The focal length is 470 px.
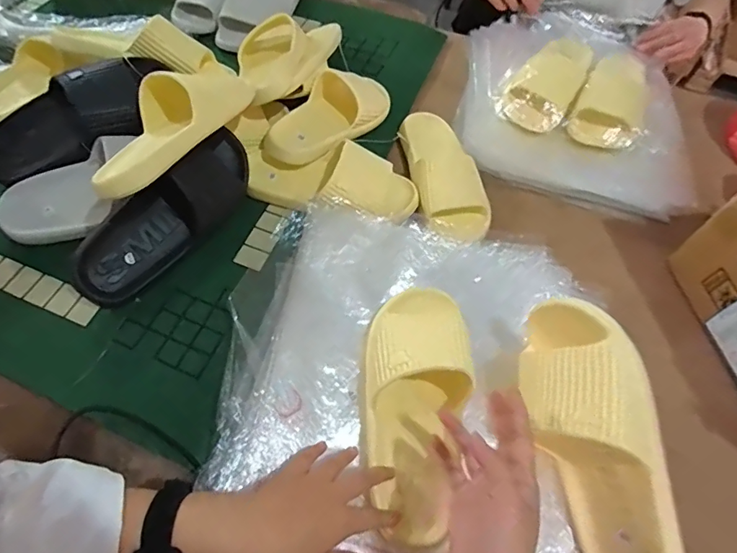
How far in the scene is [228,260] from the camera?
0.58 meters

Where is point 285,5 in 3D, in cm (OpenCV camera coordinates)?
(-15.4, -49.6, 84.7)

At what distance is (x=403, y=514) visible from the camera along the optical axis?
1.424 feet

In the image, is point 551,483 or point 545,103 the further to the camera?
point 545,103

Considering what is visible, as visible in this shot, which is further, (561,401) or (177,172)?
(177,172)

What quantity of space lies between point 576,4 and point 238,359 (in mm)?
917

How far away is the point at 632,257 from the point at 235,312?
538 millimetres

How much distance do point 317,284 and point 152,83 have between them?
30.3 centimetres

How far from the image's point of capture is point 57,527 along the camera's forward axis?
0.973 feet

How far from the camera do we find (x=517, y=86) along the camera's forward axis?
753mm

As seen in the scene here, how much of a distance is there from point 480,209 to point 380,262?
173mm

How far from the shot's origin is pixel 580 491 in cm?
46.4

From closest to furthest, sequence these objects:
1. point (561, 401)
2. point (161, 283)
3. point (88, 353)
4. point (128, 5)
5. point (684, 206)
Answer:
point (561, 401), point (88, 353), point (161, 283), point (684, 206), point (128, 5)

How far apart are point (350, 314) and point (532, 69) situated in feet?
1.66

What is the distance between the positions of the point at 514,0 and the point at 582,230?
1.485 feet

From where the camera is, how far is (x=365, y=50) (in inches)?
32.72

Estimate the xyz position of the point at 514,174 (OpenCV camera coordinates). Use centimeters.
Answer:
(21.2, -15.0, 71.5)

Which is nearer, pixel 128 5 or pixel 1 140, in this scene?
pixel 1 140

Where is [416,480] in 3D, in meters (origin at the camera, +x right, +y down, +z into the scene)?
(0.044, 0.193, 0.450)

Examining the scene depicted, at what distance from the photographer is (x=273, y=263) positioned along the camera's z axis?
56.7cm

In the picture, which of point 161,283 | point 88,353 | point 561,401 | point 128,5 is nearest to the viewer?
point 561,401

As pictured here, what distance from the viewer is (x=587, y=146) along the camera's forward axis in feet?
2.40

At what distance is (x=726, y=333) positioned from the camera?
59.1 centimetres
